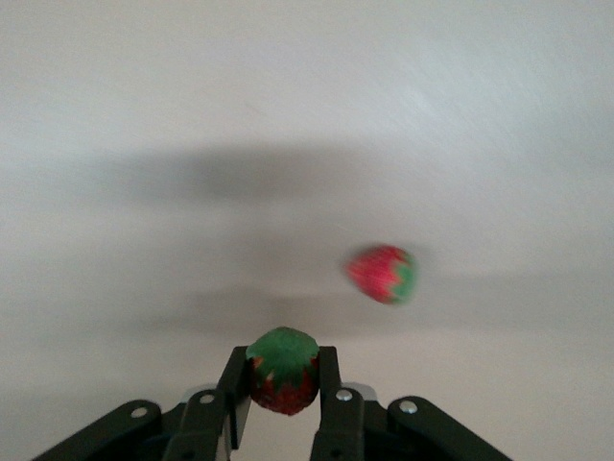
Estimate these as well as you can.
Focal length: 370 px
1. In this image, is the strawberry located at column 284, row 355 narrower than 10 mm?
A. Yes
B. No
B.
